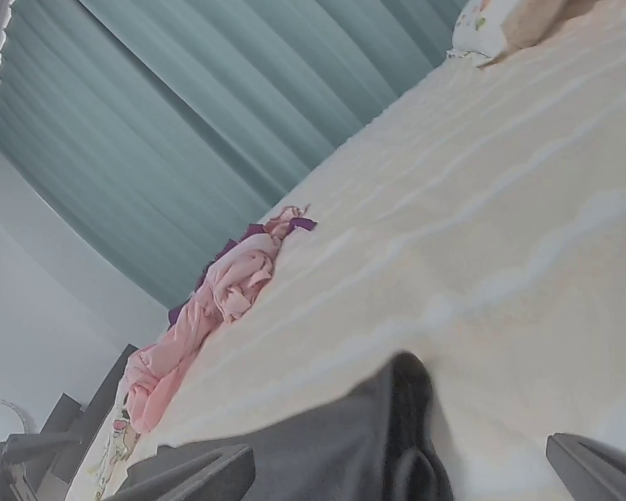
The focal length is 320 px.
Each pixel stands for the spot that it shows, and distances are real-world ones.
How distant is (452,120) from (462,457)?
364 millimetres

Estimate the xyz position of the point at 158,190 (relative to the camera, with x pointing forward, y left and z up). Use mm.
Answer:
(2102, 1020, 398)

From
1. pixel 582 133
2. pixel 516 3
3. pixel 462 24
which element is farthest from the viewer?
pixel 462 24

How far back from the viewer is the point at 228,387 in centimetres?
29.3

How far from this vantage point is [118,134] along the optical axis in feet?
6.41

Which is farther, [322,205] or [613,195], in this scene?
[322,205]

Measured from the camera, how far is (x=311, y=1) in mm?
1256

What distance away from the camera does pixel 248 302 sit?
1.480ft

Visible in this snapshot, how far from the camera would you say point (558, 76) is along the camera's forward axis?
0.21 metres

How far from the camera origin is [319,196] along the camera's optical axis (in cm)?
67.1

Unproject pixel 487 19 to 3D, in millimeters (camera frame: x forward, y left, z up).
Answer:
(412, -252, 381)

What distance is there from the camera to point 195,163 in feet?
6.22

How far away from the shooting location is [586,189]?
0.11 metres

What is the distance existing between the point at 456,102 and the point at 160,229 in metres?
2.29

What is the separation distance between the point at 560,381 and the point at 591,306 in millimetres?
28

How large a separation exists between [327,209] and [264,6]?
4.453 ft

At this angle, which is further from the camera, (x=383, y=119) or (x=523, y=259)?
(x=383, y=119)

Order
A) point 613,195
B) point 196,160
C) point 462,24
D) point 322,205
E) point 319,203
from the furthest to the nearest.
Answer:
point 196,160
point 462,24
point 319,203
point 322,205
point 613,195

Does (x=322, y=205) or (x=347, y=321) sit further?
(x=322, y=205)

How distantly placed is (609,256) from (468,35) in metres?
0.71

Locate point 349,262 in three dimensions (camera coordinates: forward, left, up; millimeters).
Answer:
(269, -30, -10)

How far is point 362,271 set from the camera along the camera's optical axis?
23.6 cm

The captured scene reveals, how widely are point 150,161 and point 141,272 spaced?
1076mm
